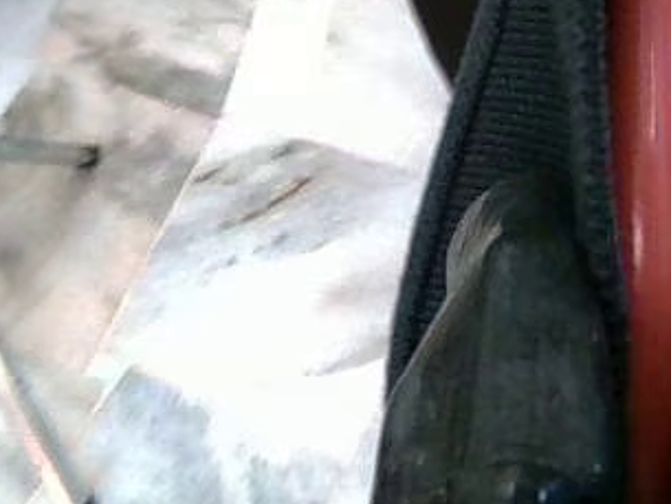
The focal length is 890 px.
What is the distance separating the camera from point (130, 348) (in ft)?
3.211

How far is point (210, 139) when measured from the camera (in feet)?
3.624

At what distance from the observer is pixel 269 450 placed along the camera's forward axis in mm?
876

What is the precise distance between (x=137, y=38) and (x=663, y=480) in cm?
124.5

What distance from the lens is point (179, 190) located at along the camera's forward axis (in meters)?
1.077

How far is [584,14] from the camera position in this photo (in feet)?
0.226

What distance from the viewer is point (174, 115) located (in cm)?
114.4

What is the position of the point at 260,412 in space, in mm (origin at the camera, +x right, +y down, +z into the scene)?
(-69, 155, 899)

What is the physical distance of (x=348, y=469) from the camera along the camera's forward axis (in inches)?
33.19

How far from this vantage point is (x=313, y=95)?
109.8cm

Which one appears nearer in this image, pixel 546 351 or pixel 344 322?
pixel 546 351

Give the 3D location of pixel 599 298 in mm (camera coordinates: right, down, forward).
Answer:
(20, 4, 66)

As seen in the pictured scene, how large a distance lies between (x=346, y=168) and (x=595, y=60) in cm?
96.0

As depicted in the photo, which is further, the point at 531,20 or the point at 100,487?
the point at 100,487

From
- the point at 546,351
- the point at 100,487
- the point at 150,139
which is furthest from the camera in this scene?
the point at 150,139

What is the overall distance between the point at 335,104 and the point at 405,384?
103.3cm

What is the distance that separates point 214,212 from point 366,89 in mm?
232

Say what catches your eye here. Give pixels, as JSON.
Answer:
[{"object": "red hanger", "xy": [654, 69]}]
